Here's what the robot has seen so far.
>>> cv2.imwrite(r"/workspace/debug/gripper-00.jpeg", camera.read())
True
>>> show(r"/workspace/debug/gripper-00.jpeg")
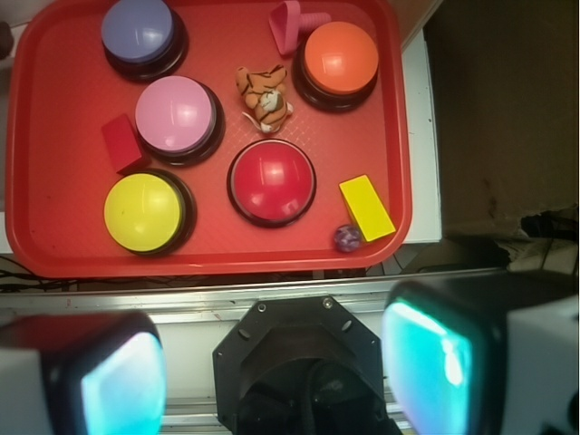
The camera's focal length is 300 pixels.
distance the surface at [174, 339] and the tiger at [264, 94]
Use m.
about 0.250 metres
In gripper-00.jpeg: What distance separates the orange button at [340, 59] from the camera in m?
about 0.273 metres
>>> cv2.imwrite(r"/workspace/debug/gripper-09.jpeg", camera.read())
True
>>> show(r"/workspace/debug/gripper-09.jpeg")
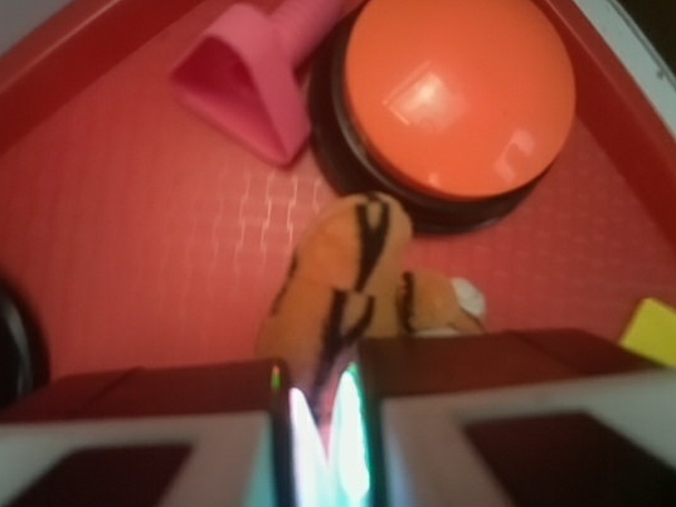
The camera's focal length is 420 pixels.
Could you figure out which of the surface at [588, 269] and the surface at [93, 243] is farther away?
the surface at [588, 269]
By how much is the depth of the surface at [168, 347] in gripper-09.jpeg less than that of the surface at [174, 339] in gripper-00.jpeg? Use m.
0.149 metres
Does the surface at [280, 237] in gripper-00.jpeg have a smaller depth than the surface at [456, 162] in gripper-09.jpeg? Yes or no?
no
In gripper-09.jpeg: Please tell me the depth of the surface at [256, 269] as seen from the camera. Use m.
about 0.143 metres
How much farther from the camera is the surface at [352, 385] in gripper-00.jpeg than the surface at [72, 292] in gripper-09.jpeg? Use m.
0.059 metres
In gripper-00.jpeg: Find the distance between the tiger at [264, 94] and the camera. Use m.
about 0.275 metres
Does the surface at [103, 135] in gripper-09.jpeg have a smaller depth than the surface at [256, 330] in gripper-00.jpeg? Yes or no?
yes
